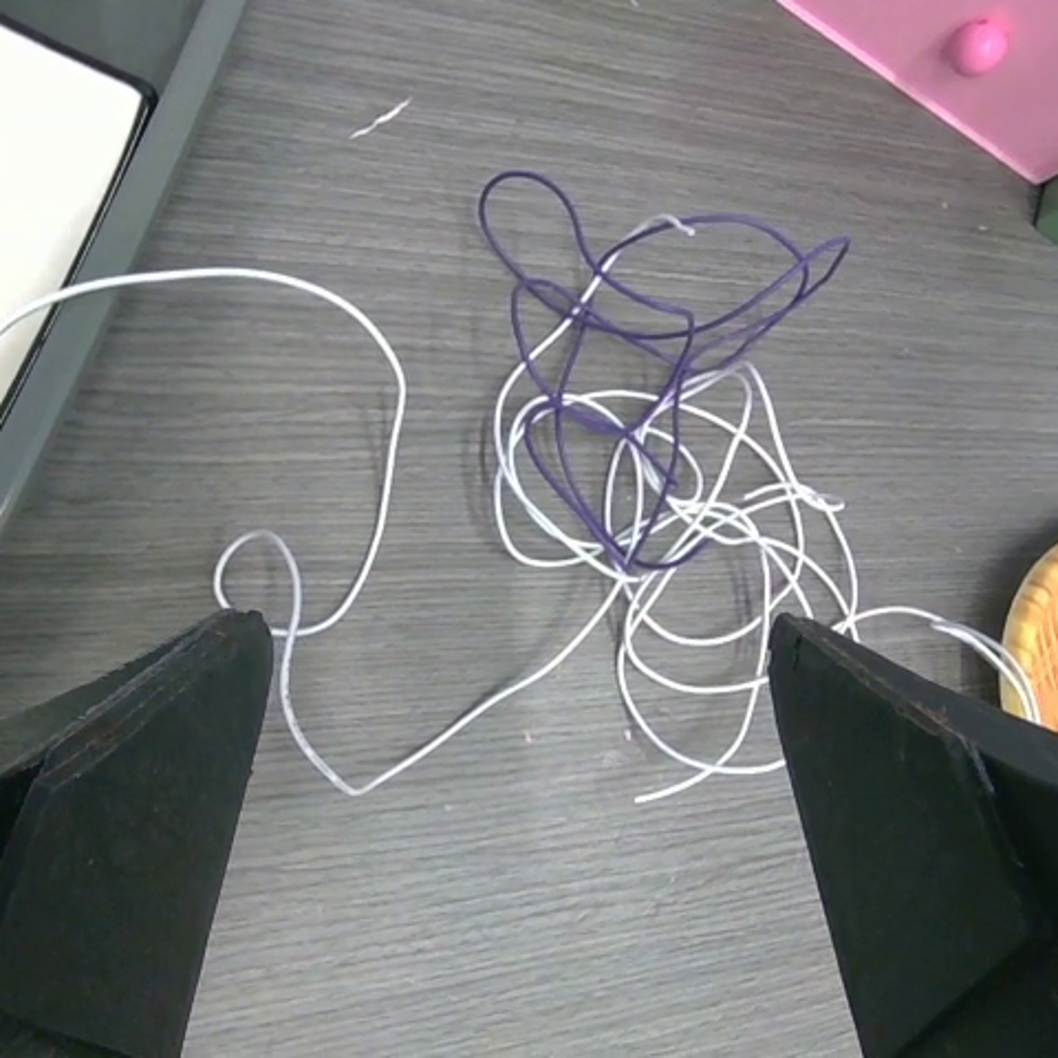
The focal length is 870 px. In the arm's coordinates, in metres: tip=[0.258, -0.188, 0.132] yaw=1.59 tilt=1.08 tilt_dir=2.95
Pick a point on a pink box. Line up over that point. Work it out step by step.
Pink box: at (1037, 78)
Where the gripper would land: (382, 656)
Offset right in the picture: about 0.238 m
Offset up in the picture: about 0.220 m
Picture right, in the arm's axes = (cos(yaw), sin(yaw)) = (cos(1.59), sin(1.59)) = (-0.019, 1.000)
Picture up, in the arm's axes = (-sin(yaw), cos(yaw)) = (-1.000, -0.019)
Move = offset right * picture right + offset up * picture up = 0.238 * (-0.019, 1.000) + 0.220 * (-1.000, -0.019) = (-0.225, 0.234) m
New position = tip + move = (0.258, -0.188) + (-0.225, 0.234) = (0.033, 0.046) m
Distance to move = sqrt((-0.225)^2 + 0.234^2) = 0.325 m
Lined up before the move (within 0.02 m)? 0.325 >= 0.02, so no
